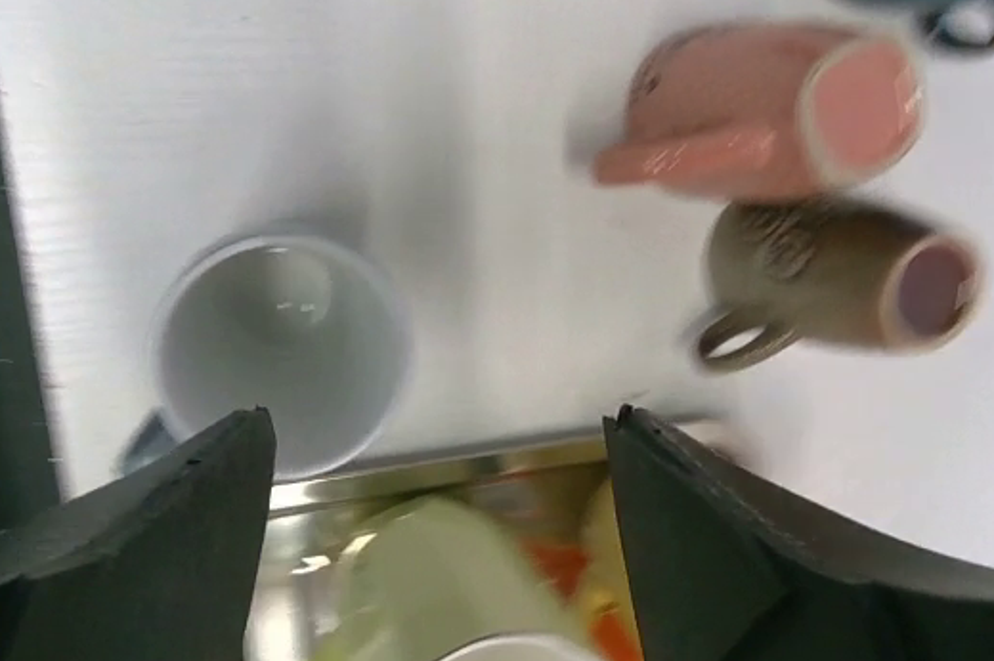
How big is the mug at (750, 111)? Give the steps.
Real span: about 9.9 cm
Edges: (630, 106), (922, 119)
Span in the image = sqrt((922 - 630)^2 + (119 - 106)^2) = 292 px
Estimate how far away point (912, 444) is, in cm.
38.0
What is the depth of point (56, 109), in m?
0.247
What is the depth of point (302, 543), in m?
0.306
